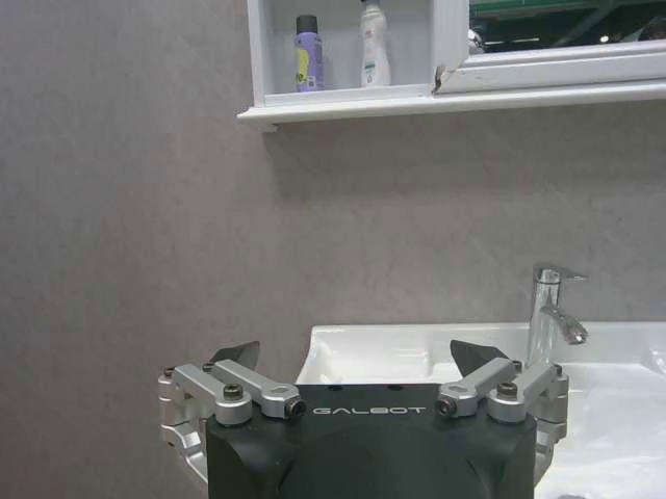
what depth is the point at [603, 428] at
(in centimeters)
Approx. 61.7 cm.
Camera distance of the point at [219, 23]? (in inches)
Approx. 28.2 in.
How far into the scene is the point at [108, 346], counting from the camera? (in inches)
Approx. 33.2 in.
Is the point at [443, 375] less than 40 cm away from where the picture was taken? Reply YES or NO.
NO.
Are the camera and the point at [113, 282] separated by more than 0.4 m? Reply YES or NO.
YES.
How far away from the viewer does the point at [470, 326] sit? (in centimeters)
Approx. 73.5 cm.
